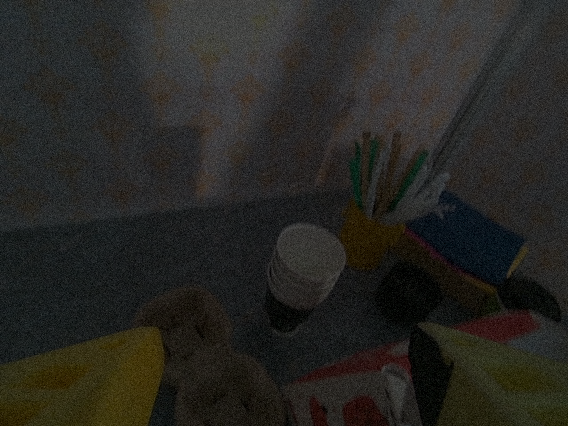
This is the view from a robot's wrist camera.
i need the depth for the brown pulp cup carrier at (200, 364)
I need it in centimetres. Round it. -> Approx. 39 cm
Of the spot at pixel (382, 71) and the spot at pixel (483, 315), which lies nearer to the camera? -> The spot at pixel (483, 315)
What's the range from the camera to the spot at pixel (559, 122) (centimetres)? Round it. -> Approx. 68 cm
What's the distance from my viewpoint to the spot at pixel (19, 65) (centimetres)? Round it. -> Approx. 44 cm
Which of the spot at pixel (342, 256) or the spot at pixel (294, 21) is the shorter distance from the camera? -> The spot at pixel (342, 256)
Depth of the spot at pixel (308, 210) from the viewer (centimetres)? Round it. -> Approx. 74 cm
